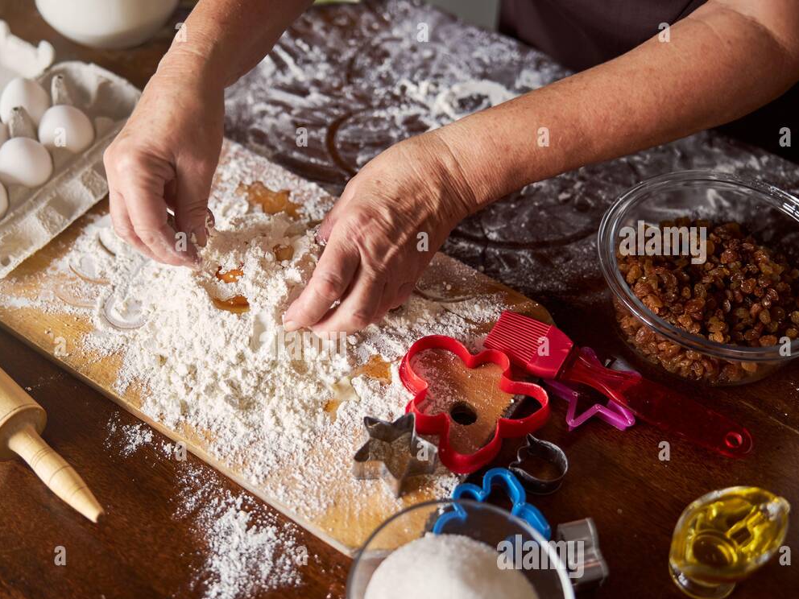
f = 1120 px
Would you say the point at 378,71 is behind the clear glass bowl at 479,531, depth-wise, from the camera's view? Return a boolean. True
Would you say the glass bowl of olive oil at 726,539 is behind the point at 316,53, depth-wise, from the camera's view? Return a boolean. False
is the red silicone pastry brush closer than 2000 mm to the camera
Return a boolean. True
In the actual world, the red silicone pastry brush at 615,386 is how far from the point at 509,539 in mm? 151
